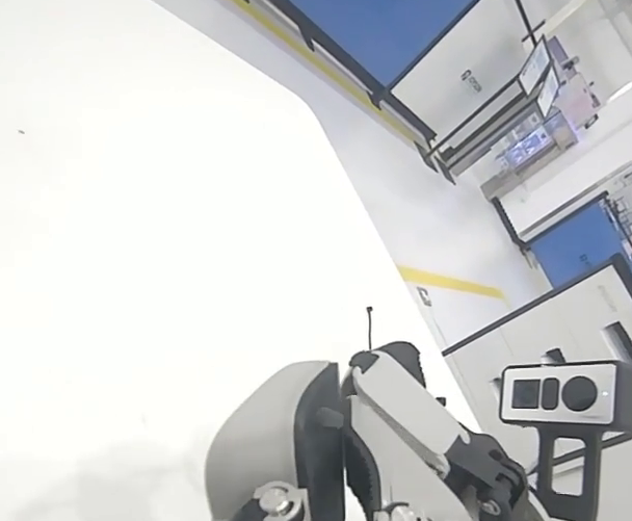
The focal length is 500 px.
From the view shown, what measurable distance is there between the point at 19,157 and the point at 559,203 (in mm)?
4283

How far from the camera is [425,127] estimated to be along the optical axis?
12.262ft

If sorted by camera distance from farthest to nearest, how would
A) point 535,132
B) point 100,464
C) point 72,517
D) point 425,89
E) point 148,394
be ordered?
point 535,132, point 425,89, point 148,394, point 100,464, point 72,517

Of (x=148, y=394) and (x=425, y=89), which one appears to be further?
(x=425, y=89)

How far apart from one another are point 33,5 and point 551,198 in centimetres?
424.9

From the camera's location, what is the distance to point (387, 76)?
3173 mm

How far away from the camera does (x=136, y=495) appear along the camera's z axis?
0.665ft

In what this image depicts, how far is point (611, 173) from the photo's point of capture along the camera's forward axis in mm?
3771

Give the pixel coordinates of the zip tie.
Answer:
[369, 324]

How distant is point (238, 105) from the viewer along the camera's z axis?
524mm

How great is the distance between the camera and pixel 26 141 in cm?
29.8

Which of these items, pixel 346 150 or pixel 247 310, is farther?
pixel 346 150

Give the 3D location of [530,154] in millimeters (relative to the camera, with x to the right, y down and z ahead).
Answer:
(1794, -834, 4198)

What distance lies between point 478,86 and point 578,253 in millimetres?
1689

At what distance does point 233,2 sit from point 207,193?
211.0 cm

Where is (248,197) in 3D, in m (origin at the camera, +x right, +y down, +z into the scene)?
(-0.057, -0.050, 0.444)

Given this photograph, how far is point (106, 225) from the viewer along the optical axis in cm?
30.2

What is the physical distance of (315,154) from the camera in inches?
23.92
